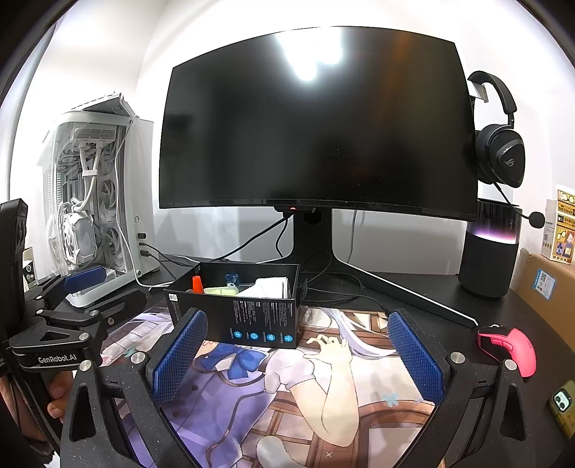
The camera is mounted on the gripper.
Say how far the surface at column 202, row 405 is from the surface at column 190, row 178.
About 378 millimetres.
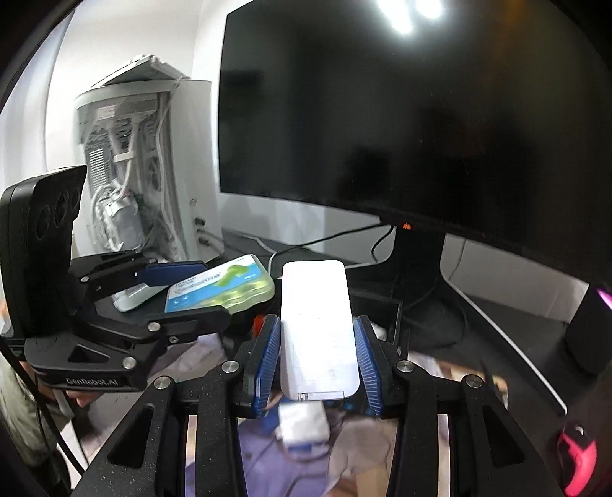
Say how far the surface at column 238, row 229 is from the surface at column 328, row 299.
About 846 millimetres.
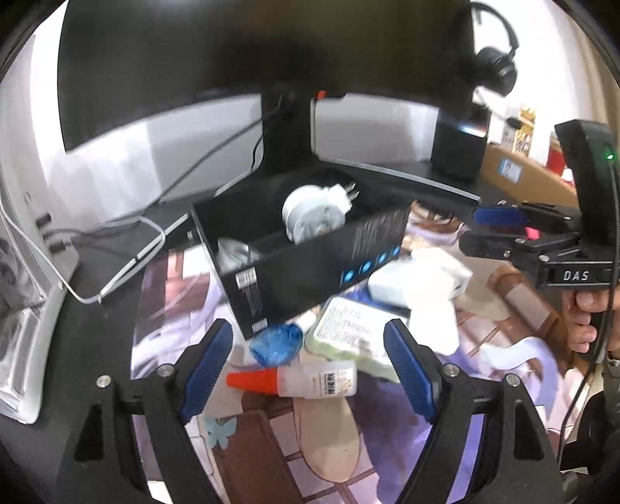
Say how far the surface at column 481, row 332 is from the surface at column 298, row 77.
About 315 millimetres.
